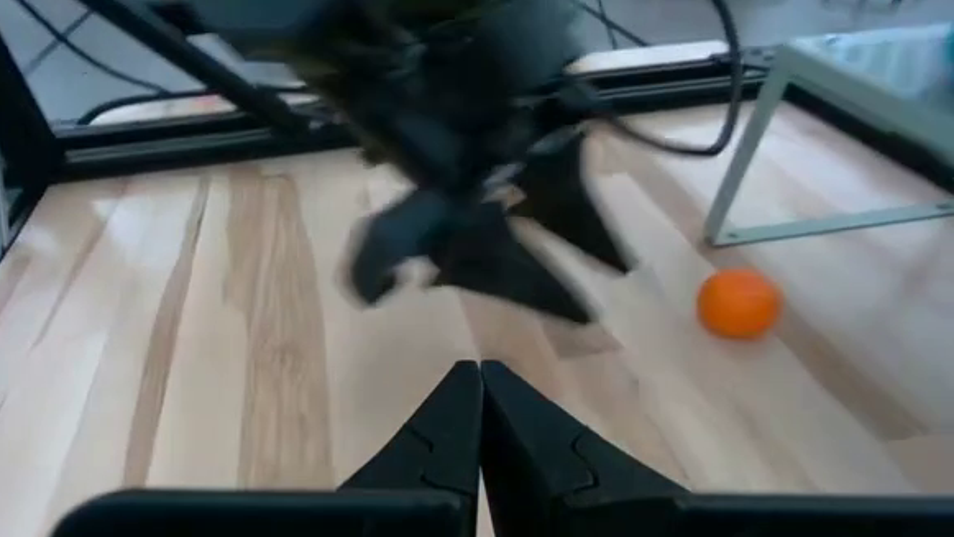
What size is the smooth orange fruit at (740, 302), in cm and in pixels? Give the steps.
Real size ~ 4.0 cm
Opposite edges: (740, 270), (740, 339)
Size in pixels = 339 - 270 = 69 px
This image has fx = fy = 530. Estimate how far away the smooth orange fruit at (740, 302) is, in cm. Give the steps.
Depth = focal length * real size / size in pixels = 530 * 4.0 / 69 = 30.7 cm
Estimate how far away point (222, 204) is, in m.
0.438
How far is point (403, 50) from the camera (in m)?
0.230
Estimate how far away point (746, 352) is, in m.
0.304
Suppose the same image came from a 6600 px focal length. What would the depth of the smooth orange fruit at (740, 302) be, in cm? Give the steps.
Depth = focal length * real size / size in pixels = 6600 * 4.0 / 69 = 382.6 cm
